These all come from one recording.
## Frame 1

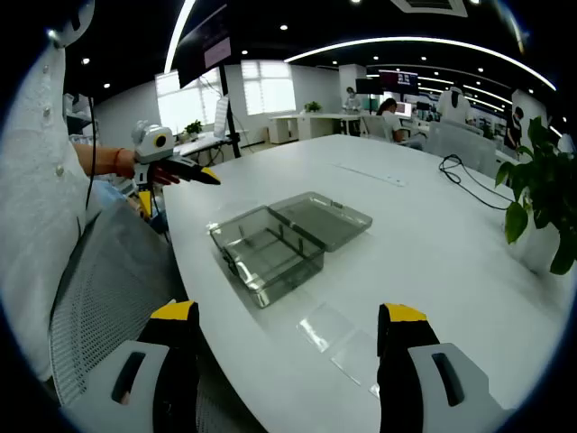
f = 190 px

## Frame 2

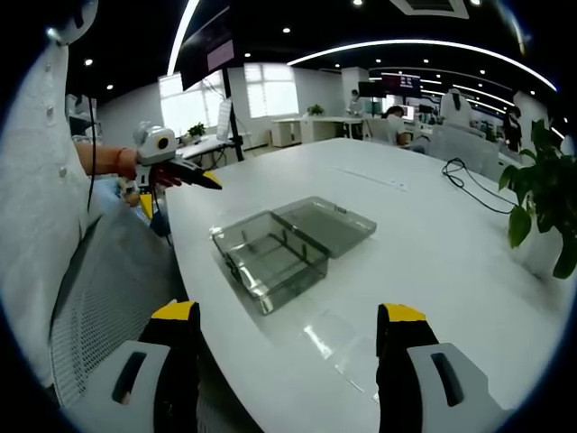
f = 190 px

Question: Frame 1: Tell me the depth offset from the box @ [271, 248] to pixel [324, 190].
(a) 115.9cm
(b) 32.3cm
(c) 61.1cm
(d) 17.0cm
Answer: d

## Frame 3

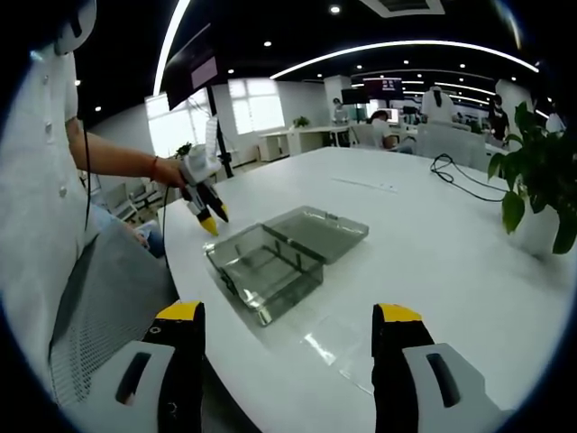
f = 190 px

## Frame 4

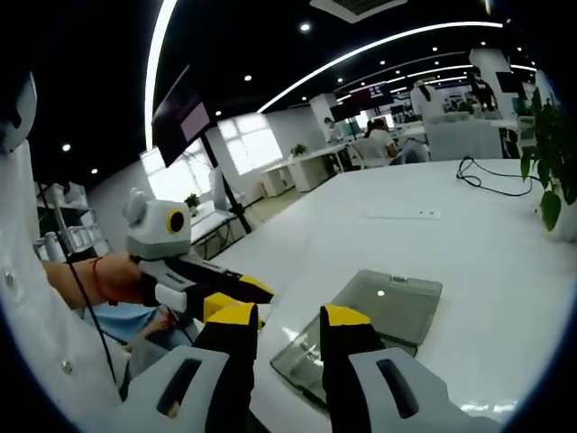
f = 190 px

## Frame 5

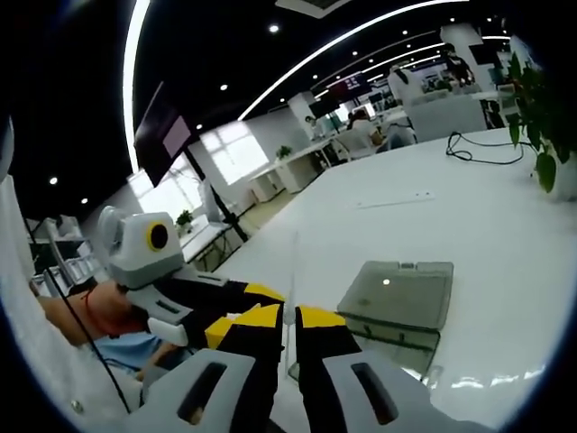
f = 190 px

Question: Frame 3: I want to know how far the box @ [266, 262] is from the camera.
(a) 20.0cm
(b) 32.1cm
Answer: b

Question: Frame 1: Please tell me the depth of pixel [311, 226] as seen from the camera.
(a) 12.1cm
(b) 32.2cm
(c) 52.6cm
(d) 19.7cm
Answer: b

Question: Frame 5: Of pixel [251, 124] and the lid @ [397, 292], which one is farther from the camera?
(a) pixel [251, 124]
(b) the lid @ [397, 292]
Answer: a

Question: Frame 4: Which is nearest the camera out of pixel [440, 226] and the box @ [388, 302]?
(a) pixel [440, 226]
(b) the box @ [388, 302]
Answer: b

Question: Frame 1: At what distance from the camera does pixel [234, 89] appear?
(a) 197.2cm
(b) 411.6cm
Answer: b

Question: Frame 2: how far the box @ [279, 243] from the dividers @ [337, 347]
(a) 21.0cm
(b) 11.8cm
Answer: a

